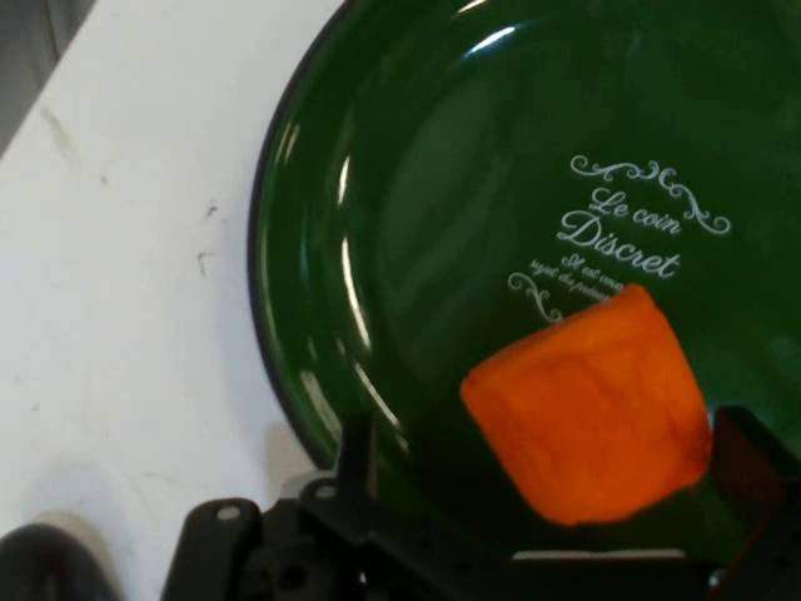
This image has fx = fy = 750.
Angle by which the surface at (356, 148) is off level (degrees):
30
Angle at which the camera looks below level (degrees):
76
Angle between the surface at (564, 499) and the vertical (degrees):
49
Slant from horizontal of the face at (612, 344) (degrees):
12
